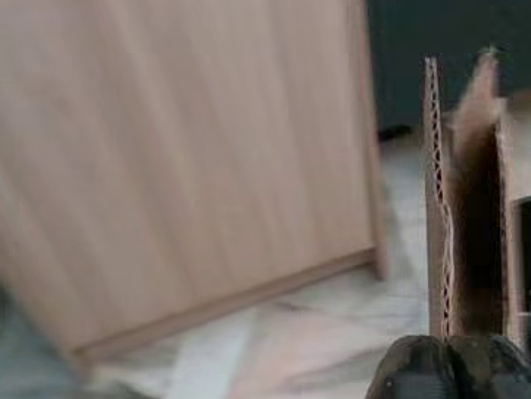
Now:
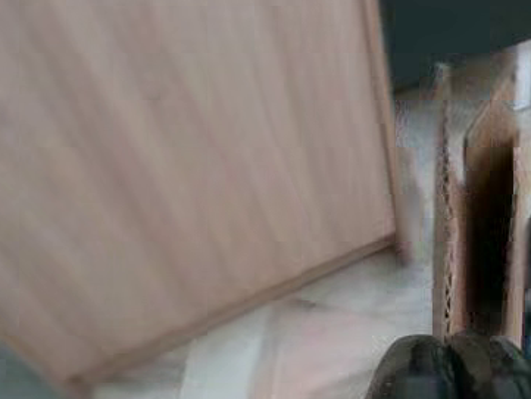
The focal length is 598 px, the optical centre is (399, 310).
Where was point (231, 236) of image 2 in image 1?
[232, 233]
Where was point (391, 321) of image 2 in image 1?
[367, 324]
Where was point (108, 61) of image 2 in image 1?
[152, 74]
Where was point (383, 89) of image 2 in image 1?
[369, 120]
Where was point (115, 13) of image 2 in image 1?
[163, 38]
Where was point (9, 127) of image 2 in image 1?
[68, 118]
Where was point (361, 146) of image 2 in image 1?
[348, 167]
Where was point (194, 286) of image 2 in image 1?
[196, 275]
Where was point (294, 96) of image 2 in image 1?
[296, 118]
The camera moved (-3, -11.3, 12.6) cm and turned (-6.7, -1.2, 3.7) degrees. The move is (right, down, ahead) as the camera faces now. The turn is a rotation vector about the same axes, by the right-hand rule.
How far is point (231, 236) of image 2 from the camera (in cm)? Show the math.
In image 1: (232, 233)
Lens distortion: small
Without the rotation = (232, 233) rotated by (6.7, 1.2, -3.7) degrees = (235, 172)
Disparity in y = 172 − 236 = -64 px
Pixels from centre = 172 − 310 = -138 px
Depth = (focal length × move down − pixels from centre × move ahead) ÷ disparity = (598 × (-11.3) − (-138) × 12.6) ÷ (-64) = (-6757.4 − (-1738.8)) ÷ (-64) = -5018.6 ÷ (-64) = 78.4 cm
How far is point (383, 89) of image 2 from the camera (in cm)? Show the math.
In image 1: (369, 120)
Lens distortion: small
Without the rotation = (369, 120) rotated by (6.7, 1.2, -3.7) degrees = (365, 42)
Disparity in y = 42 − 89 = -47 px
Pixels from centre = 42 − 310 = -268 px
Depth = (focal length × move down − pixels from centre × move ahead) ÷ disparity = (598 × (-11.3) − (-268) × 12.6) ÷ (-47) = (-6757.4 − (-3376.8)) ÷ (-47) = -3380.6 ÷ (-47) = 71.9 cm
